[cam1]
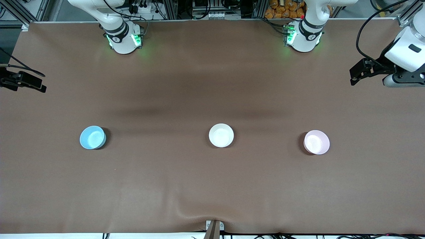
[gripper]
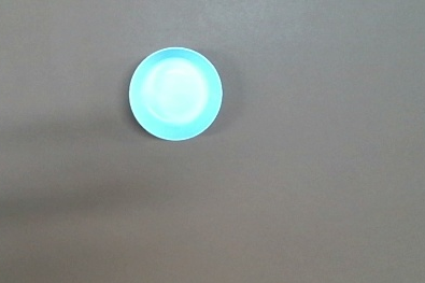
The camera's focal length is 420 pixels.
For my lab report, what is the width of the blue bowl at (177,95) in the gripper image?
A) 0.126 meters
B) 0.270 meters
A) 0.126 meters
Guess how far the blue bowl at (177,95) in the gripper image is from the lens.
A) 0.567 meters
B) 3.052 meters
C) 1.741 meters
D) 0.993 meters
A) 0.567 meters
